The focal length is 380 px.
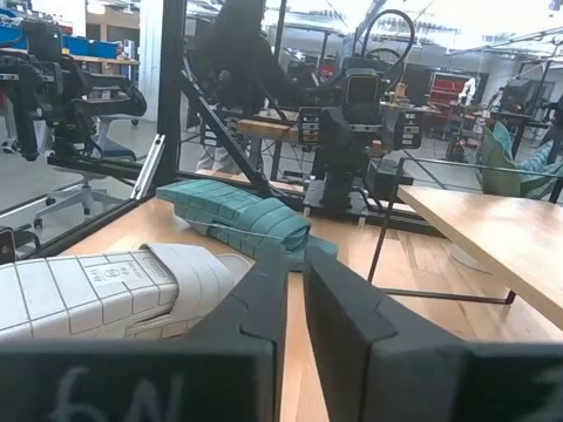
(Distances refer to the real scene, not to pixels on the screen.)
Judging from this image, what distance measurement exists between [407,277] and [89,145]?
27.37 inches

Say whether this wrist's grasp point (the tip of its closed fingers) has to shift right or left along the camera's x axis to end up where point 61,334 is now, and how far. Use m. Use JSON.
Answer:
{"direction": "left", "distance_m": 0.169}

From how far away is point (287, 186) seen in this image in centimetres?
91.3

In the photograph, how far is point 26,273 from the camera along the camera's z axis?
0.31 metres

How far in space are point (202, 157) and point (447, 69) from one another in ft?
13.77

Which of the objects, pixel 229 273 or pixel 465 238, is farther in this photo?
pixel 229 273

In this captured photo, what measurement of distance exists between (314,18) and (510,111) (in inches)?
97.93

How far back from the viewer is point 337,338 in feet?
0.26

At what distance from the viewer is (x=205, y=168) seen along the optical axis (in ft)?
2.96

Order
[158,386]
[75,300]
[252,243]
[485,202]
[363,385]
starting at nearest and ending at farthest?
[158,386] < [363,385] < [75,300] < [485,202] < [252,243]

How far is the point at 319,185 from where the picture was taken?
2.875 feet

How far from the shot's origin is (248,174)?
763mm

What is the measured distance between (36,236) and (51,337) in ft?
0.80

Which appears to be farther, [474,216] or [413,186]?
[413,186]

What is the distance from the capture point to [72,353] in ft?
0.11

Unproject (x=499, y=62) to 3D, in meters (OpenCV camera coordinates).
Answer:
(2.329, -1.595, 4.241)

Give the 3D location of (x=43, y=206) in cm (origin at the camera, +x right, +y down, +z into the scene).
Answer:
(-161.8, -2.8, 249.6)

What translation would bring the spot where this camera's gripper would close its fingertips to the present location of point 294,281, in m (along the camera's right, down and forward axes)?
(0.013, 0.073, 0.386)

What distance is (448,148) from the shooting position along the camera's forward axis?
4.52m

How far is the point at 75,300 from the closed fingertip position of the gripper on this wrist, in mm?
256

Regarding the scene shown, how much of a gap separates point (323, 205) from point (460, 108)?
434.6cm

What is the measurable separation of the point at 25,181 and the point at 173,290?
3.22 meters

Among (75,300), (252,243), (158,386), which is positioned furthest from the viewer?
(252,243)

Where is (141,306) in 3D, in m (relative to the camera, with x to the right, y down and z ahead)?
(-0.121, 0.082, 0.322)

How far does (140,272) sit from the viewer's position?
35.7 centimetres

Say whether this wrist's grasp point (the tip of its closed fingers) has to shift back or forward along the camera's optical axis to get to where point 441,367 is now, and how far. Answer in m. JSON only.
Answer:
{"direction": "back", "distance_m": 0.068}

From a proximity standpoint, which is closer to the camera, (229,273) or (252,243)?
(229,273)
